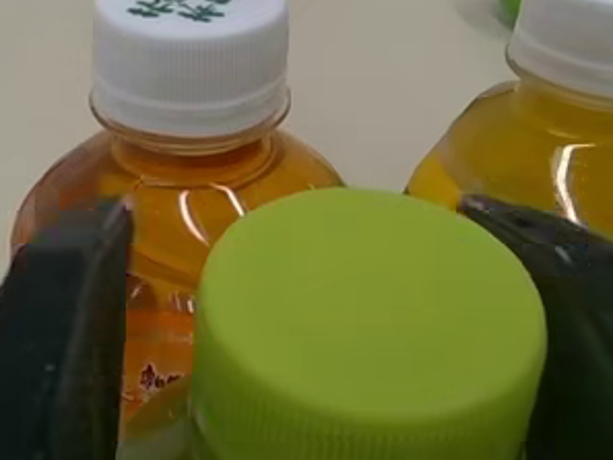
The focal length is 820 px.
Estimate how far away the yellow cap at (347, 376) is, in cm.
7.0
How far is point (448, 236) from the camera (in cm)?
8.2
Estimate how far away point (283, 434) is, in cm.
6.6
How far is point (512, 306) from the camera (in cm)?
7.3
